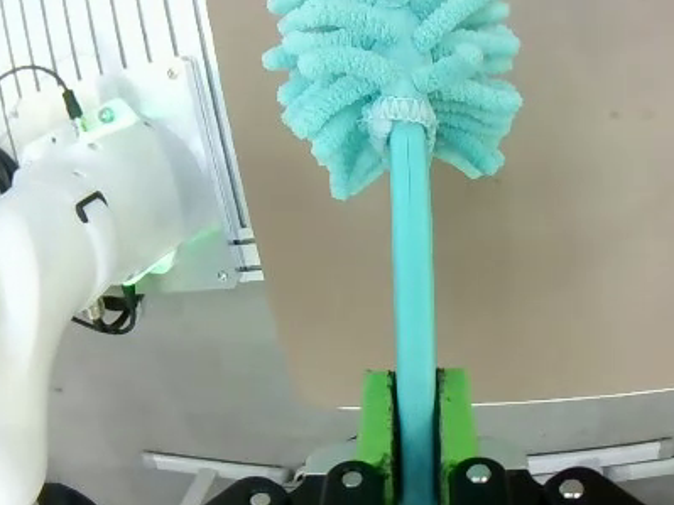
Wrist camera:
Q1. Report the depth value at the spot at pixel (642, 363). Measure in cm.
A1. about 42 cm

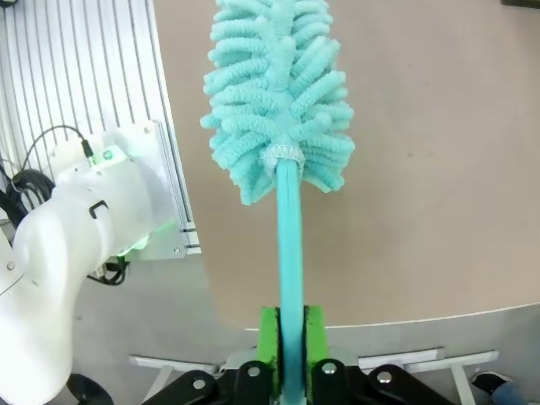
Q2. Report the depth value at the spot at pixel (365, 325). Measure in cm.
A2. about 46 cm

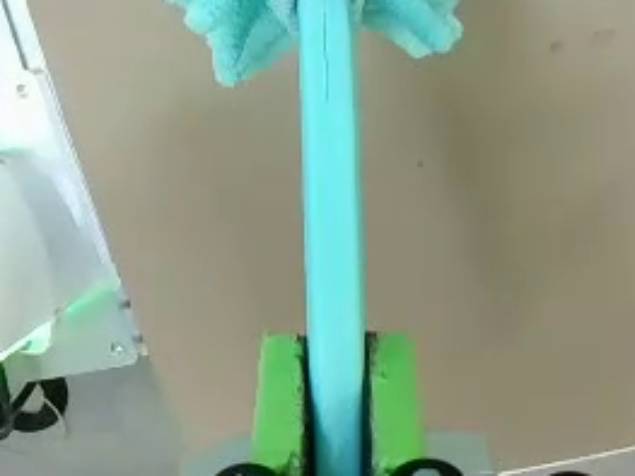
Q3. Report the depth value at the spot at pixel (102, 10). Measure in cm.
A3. about 47 cm

